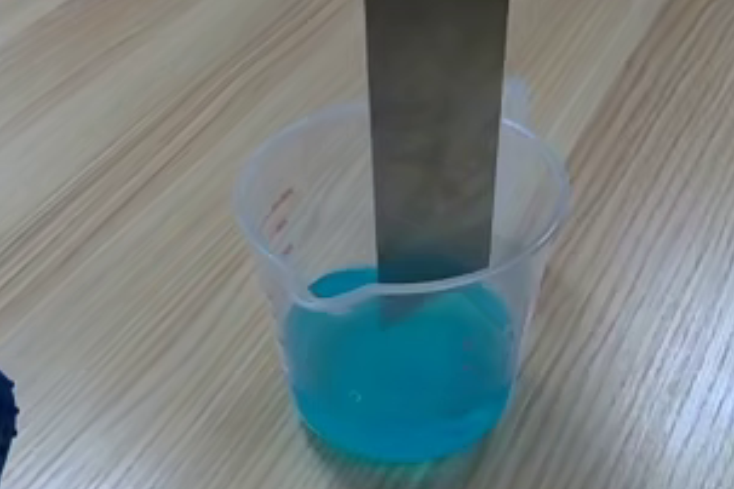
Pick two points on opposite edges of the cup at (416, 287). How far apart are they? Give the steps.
True size ≈ 7.9 cm
Edge pixels: (256, 271), (534, 299)
Size in the image = √((534 − 256)² + (299 − 271)²) = 279 px
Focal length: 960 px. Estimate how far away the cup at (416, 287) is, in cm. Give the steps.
Distance = focal length × true size ÷ size in the image = 960 × 7.9 ÷ 279 = 27.2 cm
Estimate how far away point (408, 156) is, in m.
0.259
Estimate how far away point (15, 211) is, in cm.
42.8
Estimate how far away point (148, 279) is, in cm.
38.6
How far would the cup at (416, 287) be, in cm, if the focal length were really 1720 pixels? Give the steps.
Distance = focal length × true size ÷ size in the image = 1720 × 7.9 ÷ 279 = 48.7 cm
